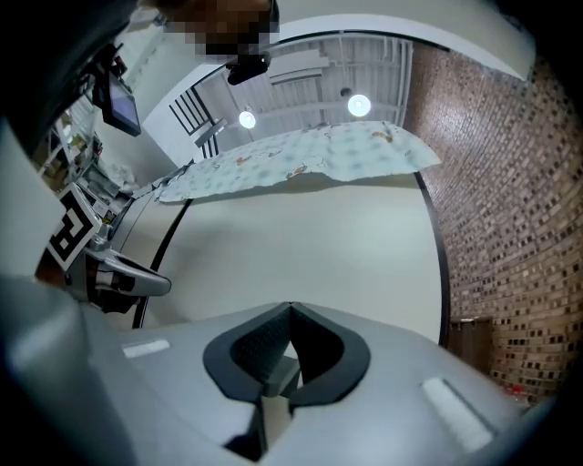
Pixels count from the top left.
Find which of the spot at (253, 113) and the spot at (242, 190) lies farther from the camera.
the spot at (253, 113)
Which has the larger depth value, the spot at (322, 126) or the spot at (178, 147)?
the spot at (178, 147)
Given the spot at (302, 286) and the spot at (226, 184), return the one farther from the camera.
the spot at (226, 184)
